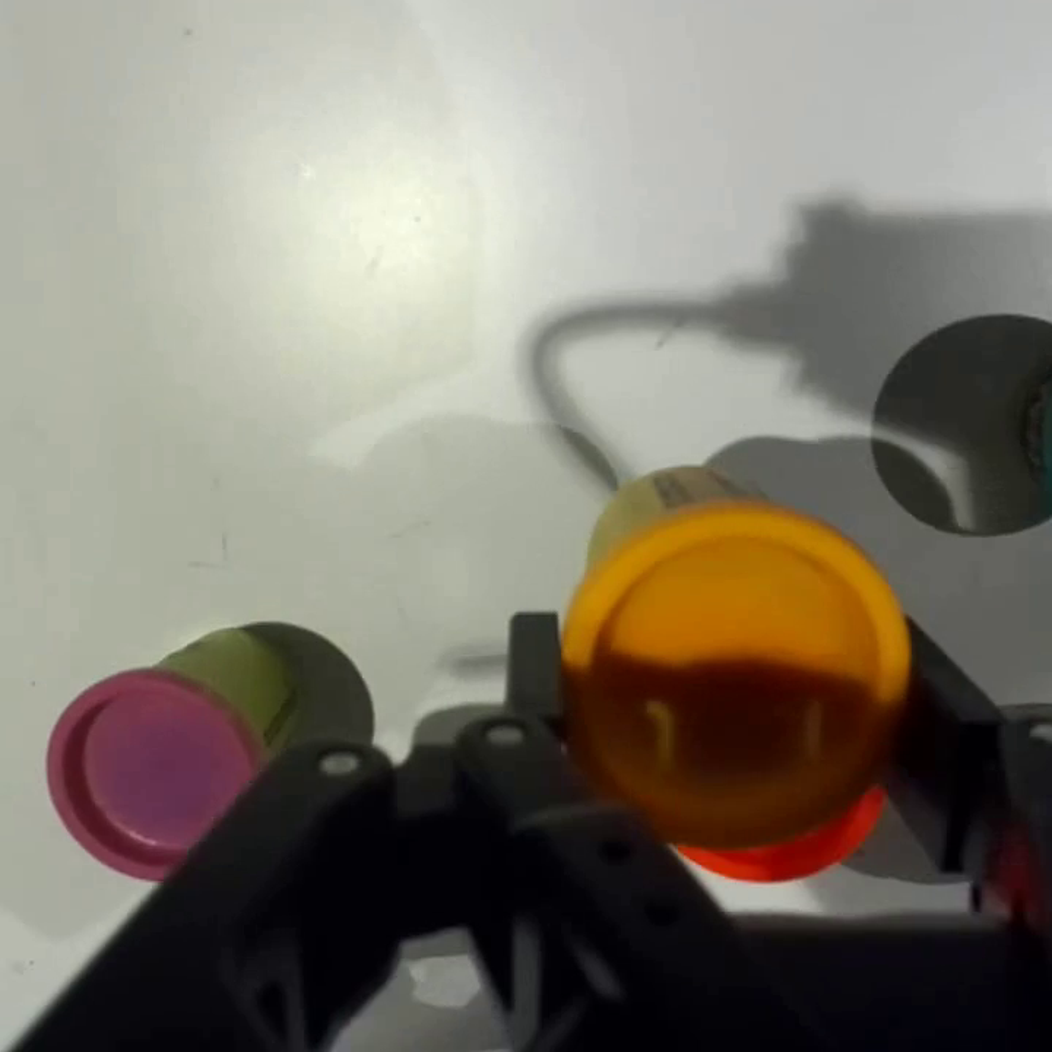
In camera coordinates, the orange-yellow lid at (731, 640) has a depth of 15.0 cm.
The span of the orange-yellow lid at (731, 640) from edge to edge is 4.7 cm.
